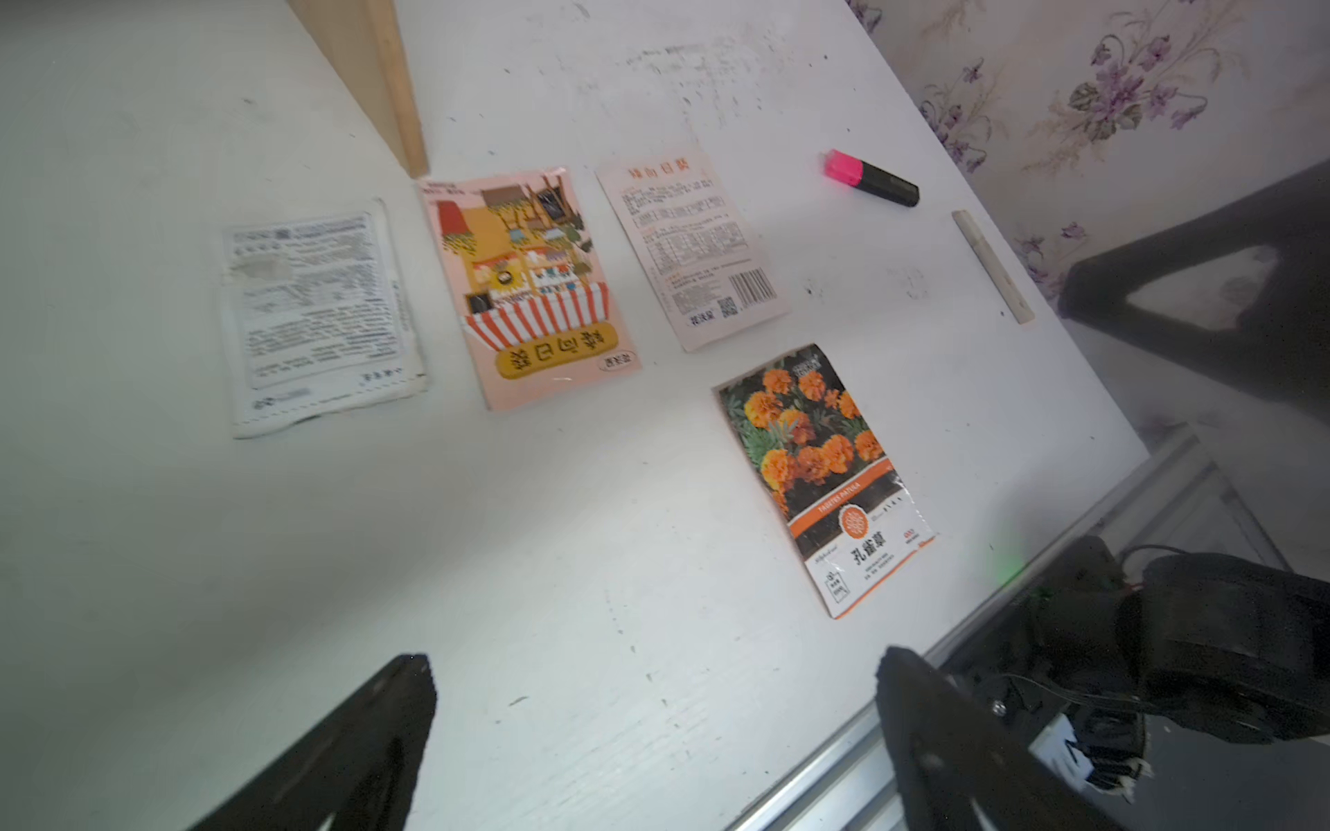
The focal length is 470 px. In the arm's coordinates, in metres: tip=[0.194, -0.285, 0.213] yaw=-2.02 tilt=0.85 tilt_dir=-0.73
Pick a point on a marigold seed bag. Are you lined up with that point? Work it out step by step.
Marigold seed bag: pixel (820, 474)
Going straight down, the gripper lands at: (552, 615)
Offset right in the picture ≈ 0.197 m
Offset up in the picture ≈ 0.091 m
Picture right, in the arm's axes = (cos(yaw), sin(yaw)) = (cos(-2.02), sin(-2.02)) = (-0.434, -0.901)
Picture up, in the arm's axes = (-sin(yaw), cos(yaw)) = (0.901, -0.434)
Move = offset right × picture right + offset up × picture up = 0.197 × (-0.434, -0.901) + 0.091 × (0.901, -0.434) = (-0.004, -0.217) m
New position = tip + move = (0.194, -0.285) + (-0.004, -0.217) = (0.190, -0.502) m
Length of the move = √((-0.004)² + (-0.217)²) = 0.217 m
Lined up (within 0.02 m)? 0.217 ≥ 0.02, so no
